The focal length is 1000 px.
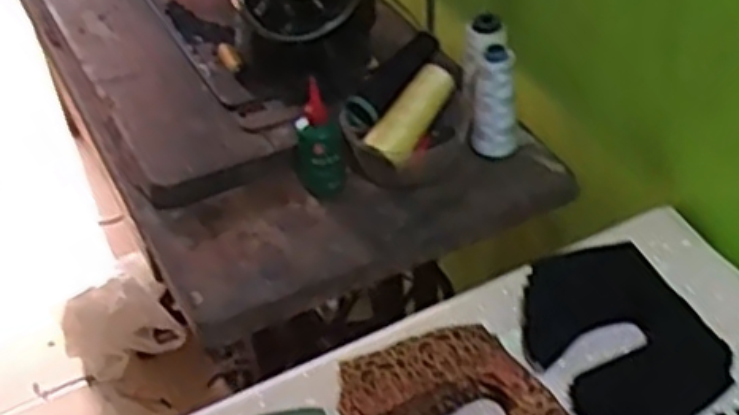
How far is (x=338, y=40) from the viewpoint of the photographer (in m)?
1.040

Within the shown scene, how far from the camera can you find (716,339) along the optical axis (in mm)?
760

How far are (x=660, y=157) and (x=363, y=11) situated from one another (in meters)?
0.335

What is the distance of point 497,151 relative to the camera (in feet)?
3.255

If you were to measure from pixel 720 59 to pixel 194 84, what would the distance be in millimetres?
526

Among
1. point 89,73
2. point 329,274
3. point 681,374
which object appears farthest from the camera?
point 89,73

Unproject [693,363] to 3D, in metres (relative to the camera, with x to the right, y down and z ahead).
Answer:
(0.248, 0.119, 0.759)

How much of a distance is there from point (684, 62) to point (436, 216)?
10.26 inches

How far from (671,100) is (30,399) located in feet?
4.370

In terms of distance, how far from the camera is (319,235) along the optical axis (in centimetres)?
92.8

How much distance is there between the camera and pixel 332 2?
39.49 inches

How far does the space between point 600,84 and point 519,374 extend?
376mm

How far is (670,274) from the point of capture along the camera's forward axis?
2.706 feet

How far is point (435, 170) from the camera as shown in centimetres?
97.2

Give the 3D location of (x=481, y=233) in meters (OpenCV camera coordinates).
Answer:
(0.104, 0.024, 0.925)

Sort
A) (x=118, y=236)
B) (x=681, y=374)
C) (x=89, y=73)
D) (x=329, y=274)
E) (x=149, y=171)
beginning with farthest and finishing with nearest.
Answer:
(x=118, y=236)
(x=89, y=73)
(x=149, y=171)
(x=329, y=274)
(x=681, y=374)

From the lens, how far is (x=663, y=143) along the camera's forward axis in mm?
938

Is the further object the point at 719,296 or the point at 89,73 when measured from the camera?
the point at 89,73

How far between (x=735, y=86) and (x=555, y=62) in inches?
10.24

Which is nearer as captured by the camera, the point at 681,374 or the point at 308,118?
the point at 681,374

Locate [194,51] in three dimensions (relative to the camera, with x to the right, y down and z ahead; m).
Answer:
(-0.206, -0.184, 1.190)

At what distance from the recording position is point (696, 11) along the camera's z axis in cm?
83.4
